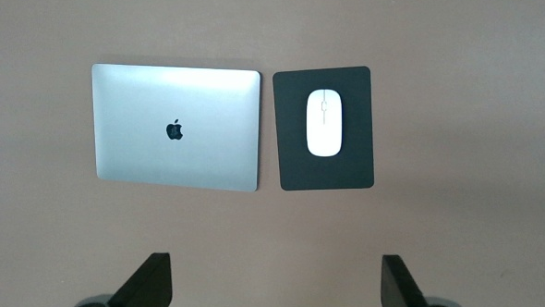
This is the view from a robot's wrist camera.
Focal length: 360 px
Query: What planar move lines the claw up with the mouse at 322,123, no forward motion, in centimetres? Answer in JSON. Positive means right and down.
Result: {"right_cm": 5.0, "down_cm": -4.8}
Query: Measured only along the gripper's pointing direction, how far away from the fingertips is the mouse at 322,123, in centimetres? Answer in JSON.
Result: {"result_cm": 43.9}
